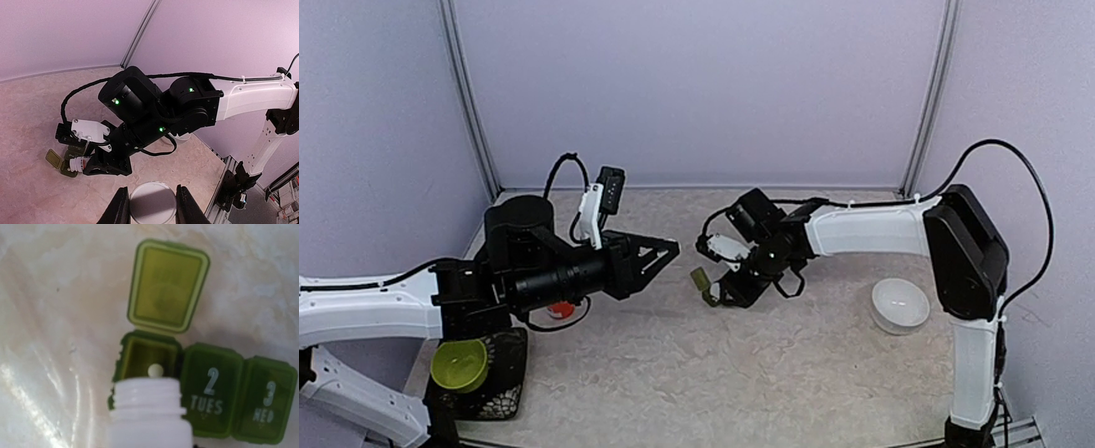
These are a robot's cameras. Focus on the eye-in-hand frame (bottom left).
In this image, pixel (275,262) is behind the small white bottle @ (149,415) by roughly 5.3cm.
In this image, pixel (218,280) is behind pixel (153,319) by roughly 2.5cm.
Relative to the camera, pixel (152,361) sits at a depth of 10.8cm.
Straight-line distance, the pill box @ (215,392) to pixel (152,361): 3.1cm.
